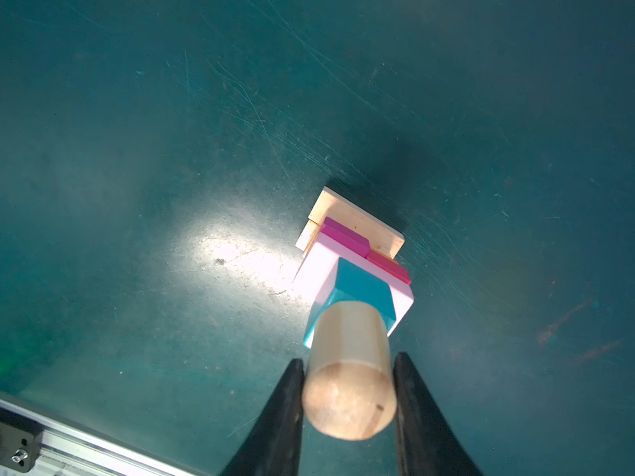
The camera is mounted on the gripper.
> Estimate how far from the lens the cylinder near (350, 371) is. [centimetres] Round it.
8 cm
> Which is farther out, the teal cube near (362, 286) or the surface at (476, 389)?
The surface at (476, 389)
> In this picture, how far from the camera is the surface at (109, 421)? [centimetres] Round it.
34 cm
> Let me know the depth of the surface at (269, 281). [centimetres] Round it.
25 cm
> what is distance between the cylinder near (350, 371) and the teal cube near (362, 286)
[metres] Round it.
0.05 m
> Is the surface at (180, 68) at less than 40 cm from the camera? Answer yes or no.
Yes
